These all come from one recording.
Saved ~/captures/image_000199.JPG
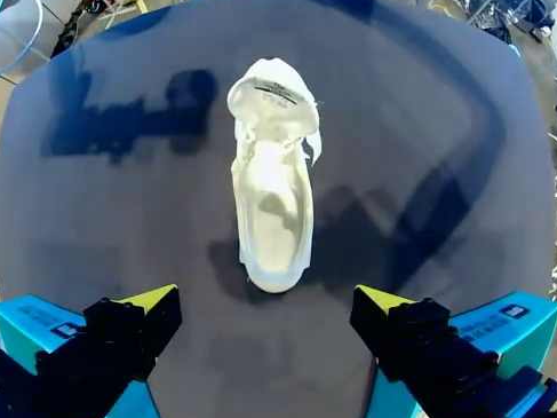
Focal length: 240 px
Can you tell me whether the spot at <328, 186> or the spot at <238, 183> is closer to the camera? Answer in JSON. {"result": "spot at <238, 183>"}
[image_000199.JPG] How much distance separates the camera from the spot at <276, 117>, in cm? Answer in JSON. {"result_cm": 20.6}
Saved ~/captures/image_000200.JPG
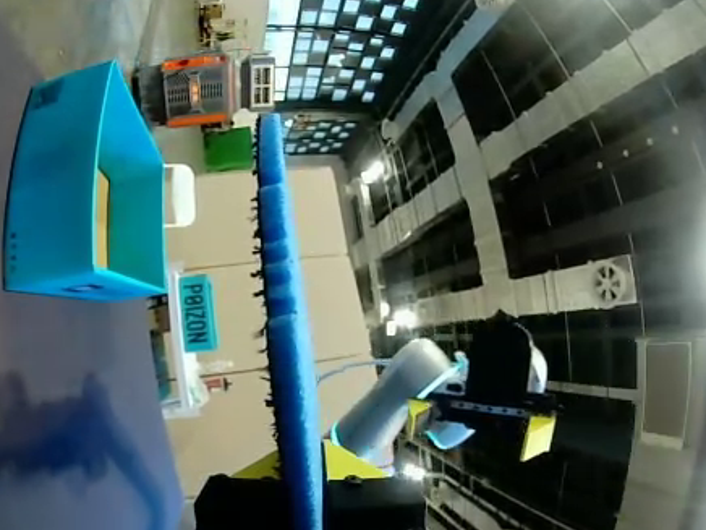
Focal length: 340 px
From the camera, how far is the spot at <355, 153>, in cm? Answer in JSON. {"result_cm": 839.4}
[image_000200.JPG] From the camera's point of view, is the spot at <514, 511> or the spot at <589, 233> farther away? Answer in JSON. {"result": "spot at <514, 511>"}
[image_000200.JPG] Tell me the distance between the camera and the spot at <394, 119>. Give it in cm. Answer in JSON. {"result_cm": 717.0}
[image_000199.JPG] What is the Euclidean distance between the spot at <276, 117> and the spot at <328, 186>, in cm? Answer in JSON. {"result_cm": 14.5}
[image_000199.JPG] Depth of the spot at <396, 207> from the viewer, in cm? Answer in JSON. {"result_cm": 32.0}
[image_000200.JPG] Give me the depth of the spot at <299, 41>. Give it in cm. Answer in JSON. {"result_cm": 596.8}
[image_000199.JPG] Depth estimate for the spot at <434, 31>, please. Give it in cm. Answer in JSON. {"result_cm": 32.8}
